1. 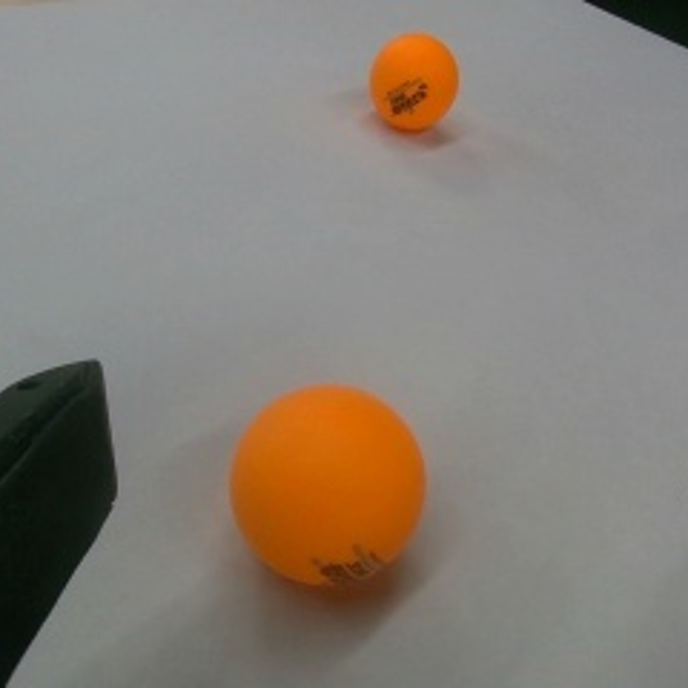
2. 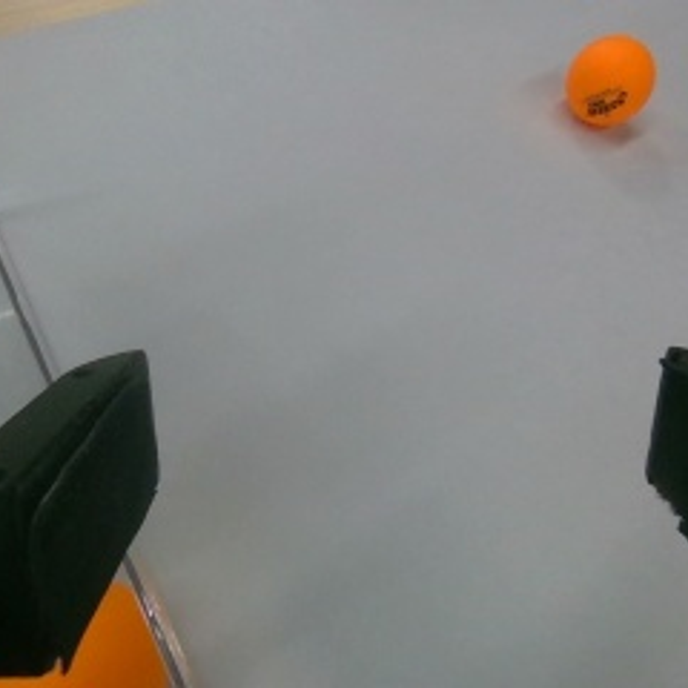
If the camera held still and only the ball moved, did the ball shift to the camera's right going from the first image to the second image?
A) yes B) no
A
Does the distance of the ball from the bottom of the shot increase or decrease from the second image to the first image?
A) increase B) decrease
B
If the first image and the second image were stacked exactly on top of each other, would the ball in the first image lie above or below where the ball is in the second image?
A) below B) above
A
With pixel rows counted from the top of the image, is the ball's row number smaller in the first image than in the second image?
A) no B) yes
A
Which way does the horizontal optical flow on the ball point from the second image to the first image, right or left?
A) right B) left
B
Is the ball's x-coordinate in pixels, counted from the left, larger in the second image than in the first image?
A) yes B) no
A
